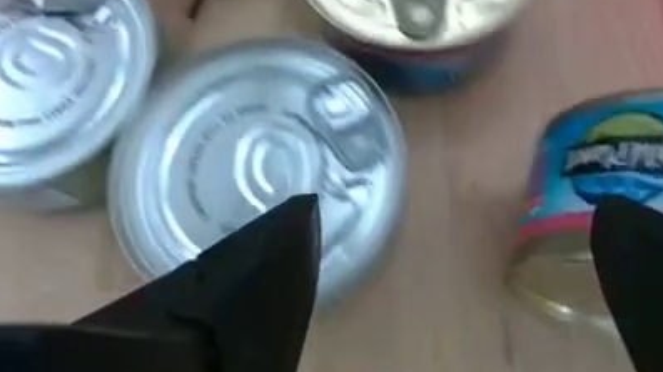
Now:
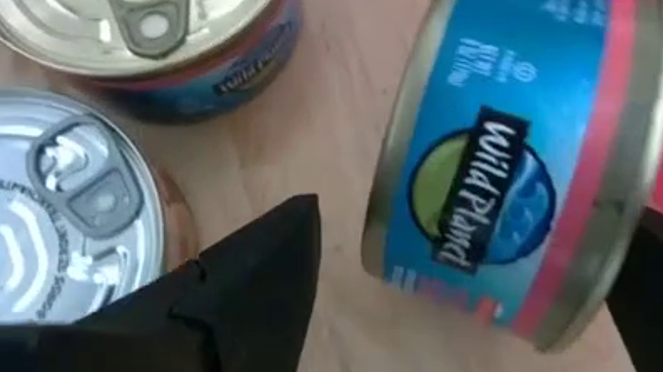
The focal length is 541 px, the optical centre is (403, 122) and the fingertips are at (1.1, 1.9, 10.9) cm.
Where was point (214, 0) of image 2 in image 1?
[468, 4]
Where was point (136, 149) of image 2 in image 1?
[390, 108]
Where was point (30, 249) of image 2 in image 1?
[302, 166]
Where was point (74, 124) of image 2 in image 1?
[344, 79]
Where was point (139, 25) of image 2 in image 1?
[408, 10]
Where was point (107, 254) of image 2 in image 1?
[356, 184]
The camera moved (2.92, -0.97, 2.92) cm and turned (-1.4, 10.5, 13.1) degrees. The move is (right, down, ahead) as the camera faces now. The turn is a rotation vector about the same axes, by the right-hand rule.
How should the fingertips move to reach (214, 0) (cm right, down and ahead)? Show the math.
Same point in image 1: (468, 4)
Lens distortion: small
Corrected for the turn = (468, 4) rotated by (1.4, -10.5, -13.1) degrees = (339, -10)
Parallax in x = 339 - 214 = 125 px
Pixels from centre = 339 - 403 = -64 px
Depth = (focal length * move right - pixels from centre * move ahead) / parallax = (541 * 2.92 - (-64) * 2.92) / 125 = (1579.72 - (-186.88)) / 125 = 1766.6 / 125 = 14.1 cm
Right of the camera = (x - centre x) * depth / focal length = (214 - 403) * 14.1 / 541 = -4.9 cm
Down from the camera = (y - centre y) * depth / focal length = (0 - 122) * 14.1 / 541 = -3.2 cm
Offset = (right, down, depth) - fingertips = (-4.9, -3.2, 14.1) - (1.1, 1.9, 10.9) = (-6.0, -5.1, 3.2) cm
Would closing now pinch that exact spot? no
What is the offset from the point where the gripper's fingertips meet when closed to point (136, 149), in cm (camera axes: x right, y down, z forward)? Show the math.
Same point in image 1: (390, 108)
Lens distortion: small
Corrected for the turn = (390, 108) rotated by (1.4, -10.5, -13.1) degrees = (286, 109)
Parallax in x = 286 - 136 = 150 px
Pixels from centre = 286 - 403 = -117 px
Depth = (focal length * move right - pixels from centre * move ahead) / parallax = (541 * 2.92 - (-117) * 2.92) / 150 = (1579.72 - (-341.64)) / 150 = 1921.36 / 150 = 12.8 cm
Right of the camera = (x - centre x) * depth / focal length = (136 - 403) * 12.8 / 541 = -6.3 cm
Down from the camera = (y - centre y) * depth / focal length = (149 - 122) * 12.8 / 541 = 0.6 cm
Offset = (right, down, depth) - fingertips = (-6.3, 0.6, 12.8) - (1.1, 1.9, 10.9) = (-7.4, -1.3, 1.9) cm
Would closing now pinch that exact spot? no
